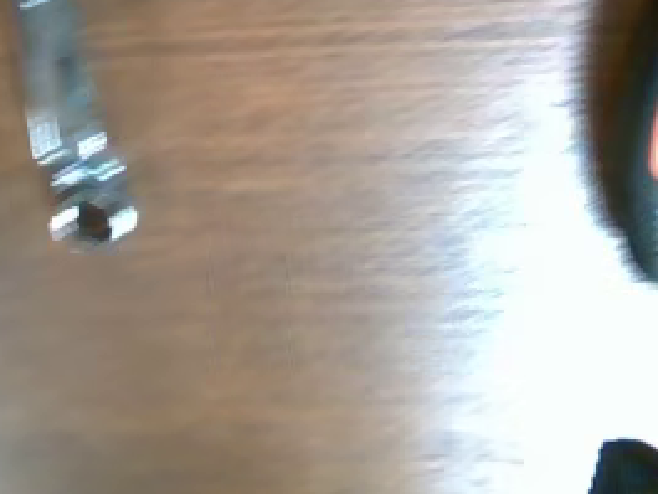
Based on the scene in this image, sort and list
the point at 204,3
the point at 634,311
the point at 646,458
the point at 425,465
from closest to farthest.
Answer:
1. the point at 646,458
2. the point at 204,3
3. the point at 634,311
4. the point at 425,465

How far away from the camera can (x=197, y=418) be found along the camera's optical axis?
0.718ft

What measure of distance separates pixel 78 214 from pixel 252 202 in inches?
1.57

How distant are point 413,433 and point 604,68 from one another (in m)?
0.108

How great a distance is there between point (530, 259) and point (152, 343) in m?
0.093

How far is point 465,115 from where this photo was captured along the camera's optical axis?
0.171 metres

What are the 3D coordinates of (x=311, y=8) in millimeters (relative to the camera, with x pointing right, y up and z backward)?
(-4, 46, -155)

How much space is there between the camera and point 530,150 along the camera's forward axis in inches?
6.96

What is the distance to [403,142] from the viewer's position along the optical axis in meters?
0.174

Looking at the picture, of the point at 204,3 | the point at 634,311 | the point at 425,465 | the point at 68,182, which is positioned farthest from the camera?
the point at 425,465

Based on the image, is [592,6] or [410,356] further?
[410,356]

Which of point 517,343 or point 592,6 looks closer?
point 592,6

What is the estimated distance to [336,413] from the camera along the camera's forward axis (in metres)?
0.220

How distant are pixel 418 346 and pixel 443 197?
0.043 meters

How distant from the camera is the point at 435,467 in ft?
0.768

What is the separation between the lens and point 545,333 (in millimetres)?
207

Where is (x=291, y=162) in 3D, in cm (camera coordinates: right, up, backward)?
(-0.8, 1.8, -17.5)

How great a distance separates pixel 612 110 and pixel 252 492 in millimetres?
142

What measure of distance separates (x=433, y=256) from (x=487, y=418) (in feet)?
0.181

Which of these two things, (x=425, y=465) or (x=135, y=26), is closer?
(x=135, y=26)

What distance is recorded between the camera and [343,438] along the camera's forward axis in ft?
0.740

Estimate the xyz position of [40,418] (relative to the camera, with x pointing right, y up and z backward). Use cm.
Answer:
(-7.9, -4.7, -21.7)

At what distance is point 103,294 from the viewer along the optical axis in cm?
19.3
